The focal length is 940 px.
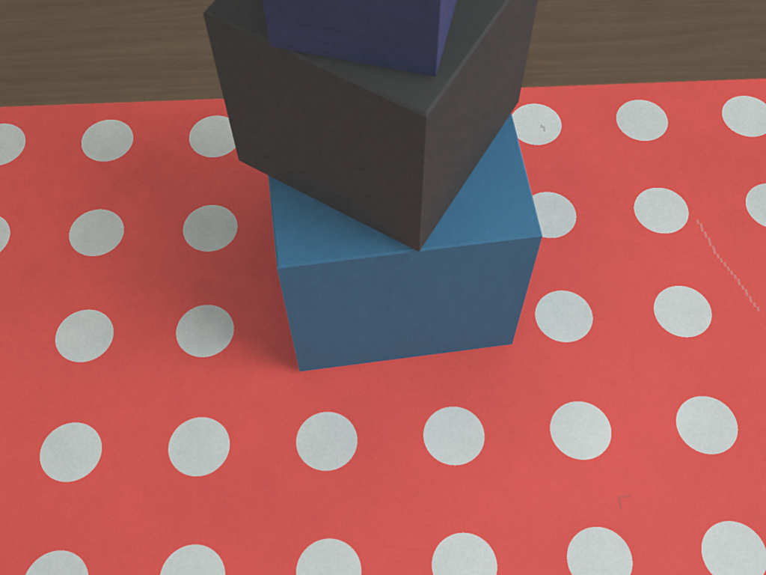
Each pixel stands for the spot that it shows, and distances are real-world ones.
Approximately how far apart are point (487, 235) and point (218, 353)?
8.5cm

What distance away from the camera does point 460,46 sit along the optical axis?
0.16 meters

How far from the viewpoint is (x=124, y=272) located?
25.4cm

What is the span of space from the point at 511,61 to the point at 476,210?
0.103ft

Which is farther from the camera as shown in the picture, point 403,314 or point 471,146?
point 403,314

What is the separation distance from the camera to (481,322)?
0.23 metres

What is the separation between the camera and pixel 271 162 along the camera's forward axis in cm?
19.5

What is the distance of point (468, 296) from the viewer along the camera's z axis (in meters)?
0.21

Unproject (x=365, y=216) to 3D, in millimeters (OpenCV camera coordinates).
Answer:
(-4, -14, 192)

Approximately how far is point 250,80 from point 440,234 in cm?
5.0

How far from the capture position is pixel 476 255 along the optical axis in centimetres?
19.8

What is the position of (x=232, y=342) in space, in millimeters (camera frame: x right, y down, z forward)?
(-39, 14, 244)

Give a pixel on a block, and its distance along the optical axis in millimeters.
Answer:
(372, 114), 161 millimeters

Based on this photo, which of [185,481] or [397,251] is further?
[185,481]

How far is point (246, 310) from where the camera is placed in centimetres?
24.9

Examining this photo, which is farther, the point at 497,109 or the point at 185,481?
the point at 185,481

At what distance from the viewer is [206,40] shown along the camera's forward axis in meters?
1.31

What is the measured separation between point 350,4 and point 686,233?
0.481 feet
